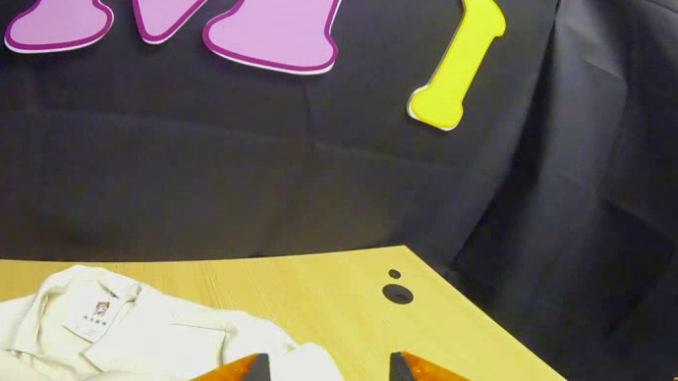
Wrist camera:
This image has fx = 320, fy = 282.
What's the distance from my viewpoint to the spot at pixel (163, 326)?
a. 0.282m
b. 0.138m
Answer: a. 0.282m
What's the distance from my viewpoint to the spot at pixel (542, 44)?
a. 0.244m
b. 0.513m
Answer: b. 0.513m
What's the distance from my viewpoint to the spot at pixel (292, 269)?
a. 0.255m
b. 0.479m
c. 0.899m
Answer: b. 0.479m
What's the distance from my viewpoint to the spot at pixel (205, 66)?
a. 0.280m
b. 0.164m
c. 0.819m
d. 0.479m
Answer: a. 0.280m
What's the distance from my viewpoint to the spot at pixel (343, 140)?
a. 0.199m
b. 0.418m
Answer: b. 0.418m
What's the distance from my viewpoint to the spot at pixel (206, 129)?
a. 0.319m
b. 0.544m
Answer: a. 0.319m
